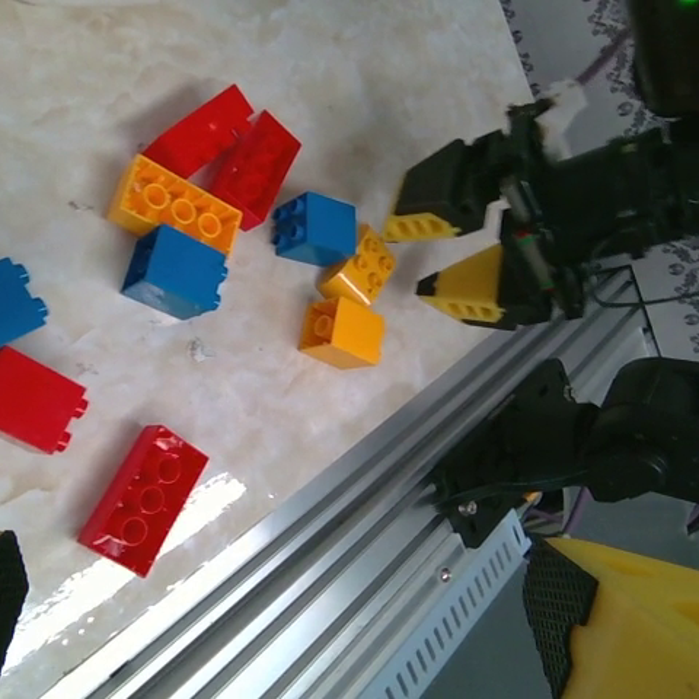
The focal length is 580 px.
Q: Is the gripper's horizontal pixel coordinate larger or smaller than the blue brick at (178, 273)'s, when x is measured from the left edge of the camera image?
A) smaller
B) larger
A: B
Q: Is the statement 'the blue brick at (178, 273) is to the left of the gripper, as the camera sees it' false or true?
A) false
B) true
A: B
